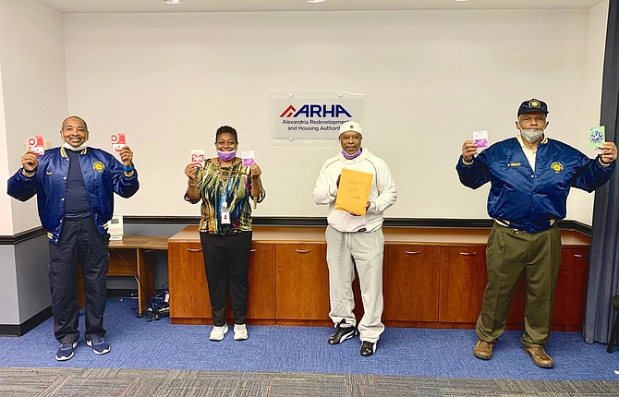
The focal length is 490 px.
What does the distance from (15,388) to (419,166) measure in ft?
11.6

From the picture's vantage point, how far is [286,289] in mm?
4102

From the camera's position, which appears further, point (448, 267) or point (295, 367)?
point (448, 267)

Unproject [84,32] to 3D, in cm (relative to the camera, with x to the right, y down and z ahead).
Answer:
(-207, -152, 454)

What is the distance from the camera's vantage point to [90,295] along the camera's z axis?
12.0ft

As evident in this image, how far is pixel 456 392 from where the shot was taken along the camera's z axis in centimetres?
306

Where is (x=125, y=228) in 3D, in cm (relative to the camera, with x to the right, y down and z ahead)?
(-179, 29, 480)

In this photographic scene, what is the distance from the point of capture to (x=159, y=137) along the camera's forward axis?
4645 millimetres

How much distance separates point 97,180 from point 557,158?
3.17 meters

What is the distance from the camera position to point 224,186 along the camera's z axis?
367 cm

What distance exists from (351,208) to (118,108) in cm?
255

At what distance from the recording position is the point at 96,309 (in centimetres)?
365

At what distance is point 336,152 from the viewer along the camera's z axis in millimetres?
4543

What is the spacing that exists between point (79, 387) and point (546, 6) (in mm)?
4594

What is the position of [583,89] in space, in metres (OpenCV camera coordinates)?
(2.40, -0.96, 4.33)

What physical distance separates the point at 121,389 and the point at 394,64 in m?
3.36

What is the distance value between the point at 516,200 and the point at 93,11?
3.91 m

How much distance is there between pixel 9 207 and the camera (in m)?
3.84

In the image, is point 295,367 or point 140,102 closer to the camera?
point 295,367

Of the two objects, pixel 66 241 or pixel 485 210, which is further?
pixel 485 210

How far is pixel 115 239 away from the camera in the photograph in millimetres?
4465
